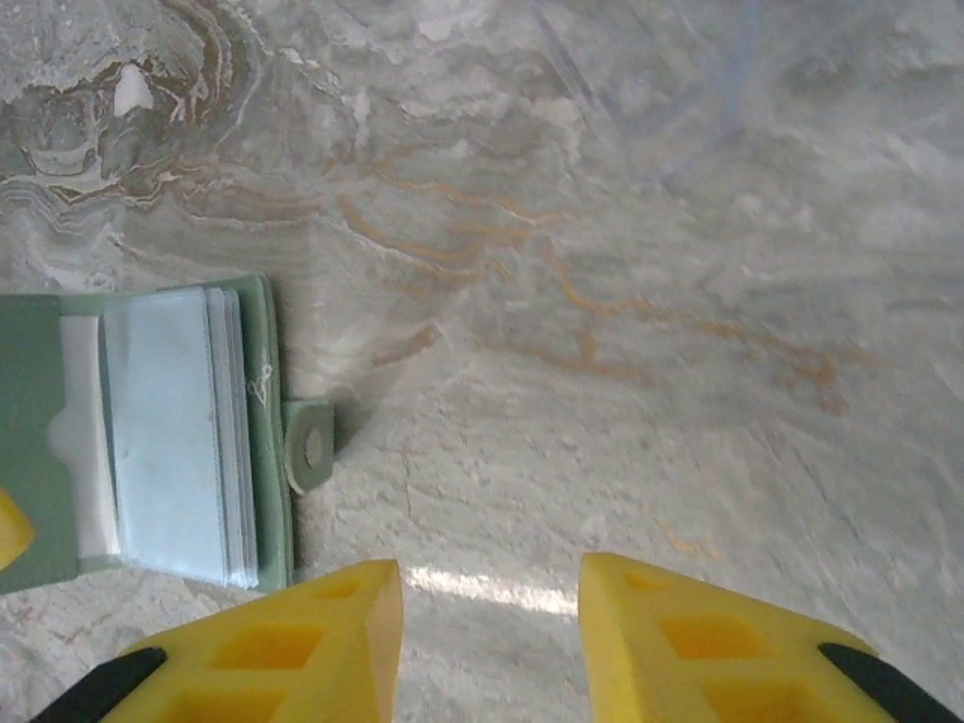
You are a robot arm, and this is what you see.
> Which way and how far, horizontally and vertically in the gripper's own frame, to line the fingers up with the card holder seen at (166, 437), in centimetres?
left 10.5, down 3.2
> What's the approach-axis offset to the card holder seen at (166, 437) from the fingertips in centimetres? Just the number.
9.4
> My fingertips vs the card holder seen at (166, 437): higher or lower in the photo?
lower
